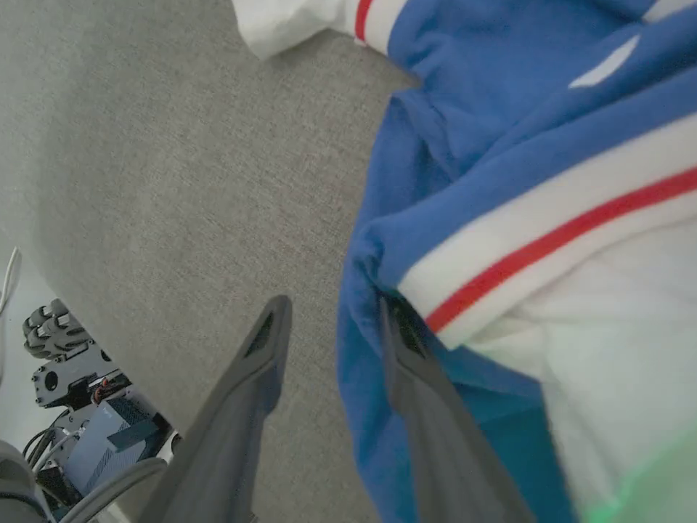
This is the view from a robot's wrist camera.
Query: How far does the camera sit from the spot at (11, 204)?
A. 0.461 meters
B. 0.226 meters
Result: B
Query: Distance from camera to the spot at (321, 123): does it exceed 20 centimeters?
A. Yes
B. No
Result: B
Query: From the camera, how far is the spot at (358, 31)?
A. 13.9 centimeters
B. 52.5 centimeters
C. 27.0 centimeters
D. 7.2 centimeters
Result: A
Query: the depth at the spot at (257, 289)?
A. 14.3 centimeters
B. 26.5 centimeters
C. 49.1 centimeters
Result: A
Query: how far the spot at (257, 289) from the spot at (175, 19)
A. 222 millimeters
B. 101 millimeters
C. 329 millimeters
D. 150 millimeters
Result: D
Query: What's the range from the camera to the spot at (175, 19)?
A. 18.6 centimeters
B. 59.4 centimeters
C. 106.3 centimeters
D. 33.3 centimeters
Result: A
